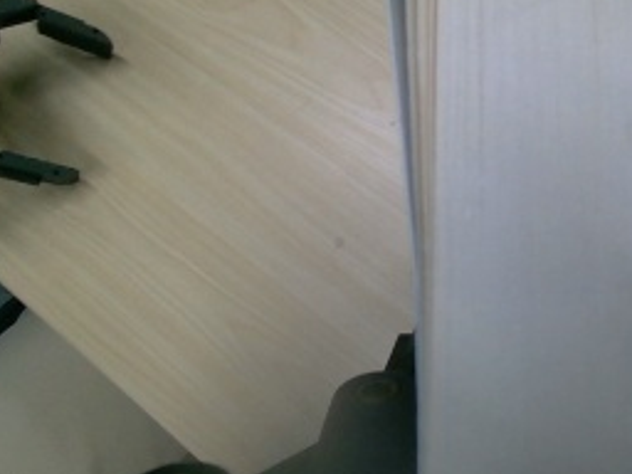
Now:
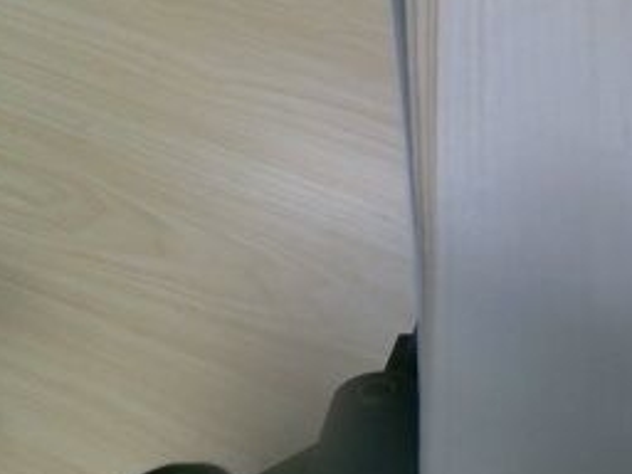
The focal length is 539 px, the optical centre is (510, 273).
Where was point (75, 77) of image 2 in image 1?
out of view
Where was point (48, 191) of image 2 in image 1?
out of view
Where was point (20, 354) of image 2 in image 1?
[157, 105]
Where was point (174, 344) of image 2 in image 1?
[286, 126]
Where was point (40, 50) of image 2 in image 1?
out of view
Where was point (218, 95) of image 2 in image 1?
out of view
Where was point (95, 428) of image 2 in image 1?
[202, 181]
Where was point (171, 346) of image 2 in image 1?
[283, 127]
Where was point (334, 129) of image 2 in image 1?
out of view
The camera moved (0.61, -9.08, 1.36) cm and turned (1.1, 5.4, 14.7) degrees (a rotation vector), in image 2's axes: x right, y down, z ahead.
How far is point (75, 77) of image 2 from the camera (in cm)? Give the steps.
In image 1: out of view, so can't triangulate
Depth by eye ≈ 37.3 cm
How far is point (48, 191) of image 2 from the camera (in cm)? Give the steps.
In image 1: out of view, so can't triangulate
Depth by eye ≈ 35.7 cm
